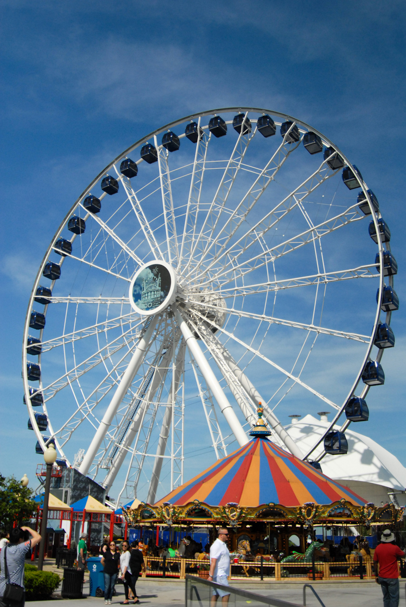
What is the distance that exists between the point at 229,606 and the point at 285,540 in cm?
1540

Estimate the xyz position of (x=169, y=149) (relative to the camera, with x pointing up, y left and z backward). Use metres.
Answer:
(7.92, 1.74, -29.62)

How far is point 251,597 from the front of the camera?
5.01 meters

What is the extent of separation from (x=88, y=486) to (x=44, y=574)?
49.5ft

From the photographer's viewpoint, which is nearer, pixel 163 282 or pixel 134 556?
pixel 134 556

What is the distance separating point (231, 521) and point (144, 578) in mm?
3243

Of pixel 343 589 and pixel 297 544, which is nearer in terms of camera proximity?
pixel 343 589

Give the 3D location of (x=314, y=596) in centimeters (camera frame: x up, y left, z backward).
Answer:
(-649, -246, -1273)

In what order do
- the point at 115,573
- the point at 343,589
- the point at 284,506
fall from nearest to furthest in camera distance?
the point at 115,573
the point at 343,589
the point at 284,506

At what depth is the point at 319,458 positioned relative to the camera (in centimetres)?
2489

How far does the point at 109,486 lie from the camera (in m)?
27.8

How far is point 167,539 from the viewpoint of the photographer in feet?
98.8

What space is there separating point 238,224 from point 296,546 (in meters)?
13.8

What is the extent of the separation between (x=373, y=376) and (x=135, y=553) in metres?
13.3

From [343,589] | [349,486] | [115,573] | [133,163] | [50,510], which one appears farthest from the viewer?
[349,486]

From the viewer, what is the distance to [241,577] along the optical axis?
16453mm

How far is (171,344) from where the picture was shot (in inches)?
1094

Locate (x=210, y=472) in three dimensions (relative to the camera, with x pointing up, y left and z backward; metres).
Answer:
(-6.04, -0.29, -20.61)

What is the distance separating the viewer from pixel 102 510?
23.5m

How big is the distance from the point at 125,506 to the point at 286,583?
419 inches

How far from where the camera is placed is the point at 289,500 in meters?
17.8

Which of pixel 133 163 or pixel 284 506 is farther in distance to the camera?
pixel 133 163

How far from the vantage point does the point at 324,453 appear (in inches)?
966
